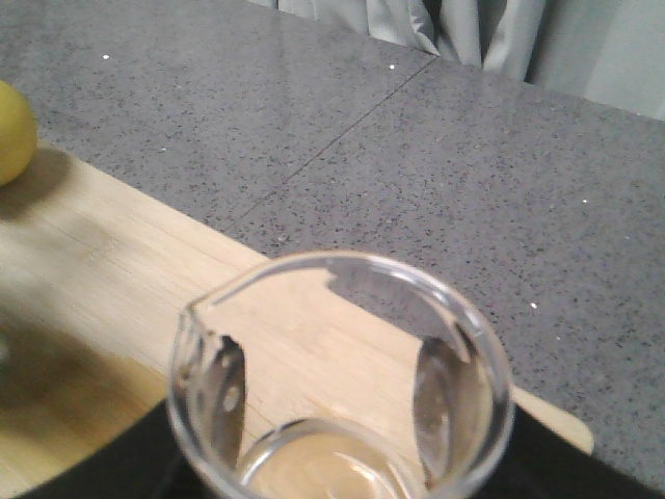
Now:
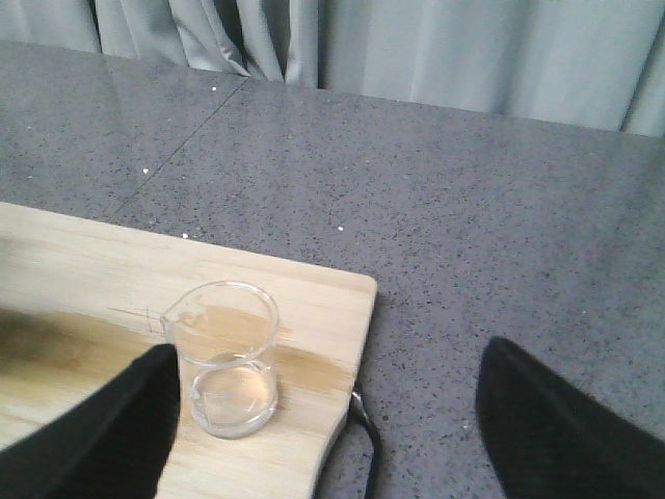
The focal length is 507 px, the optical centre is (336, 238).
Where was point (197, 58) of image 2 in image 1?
[381, 26]
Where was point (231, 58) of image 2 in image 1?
[420, 31]
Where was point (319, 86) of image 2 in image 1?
[526, 79]
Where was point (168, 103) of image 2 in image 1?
[335, 79]
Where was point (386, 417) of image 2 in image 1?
out of view
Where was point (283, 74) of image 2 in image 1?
[482, 57]
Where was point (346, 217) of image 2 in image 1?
[545, 288]
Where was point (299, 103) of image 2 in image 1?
[497, 99]
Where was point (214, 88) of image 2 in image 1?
[393, 67]
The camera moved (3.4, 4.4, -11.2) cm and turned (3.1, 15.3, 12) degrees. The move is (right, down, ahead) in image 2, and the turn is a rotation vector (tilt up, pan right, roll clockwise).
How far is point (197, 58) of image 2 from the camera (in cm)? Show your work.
In image 1: (381, 26)
Lens distortion: small
With the camera's turn undone = (381, 26) rotated by (-3.1, -15.3, -12) degrees = (203, 63)
Parallax in x = 203 - 197 = 6 px, too small to triangulate
Depth: about 63.4 cm
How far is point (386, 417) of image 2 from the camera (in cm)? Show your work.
In image 1: out of view, so can't triangulate
Depth: about 27.8 cm
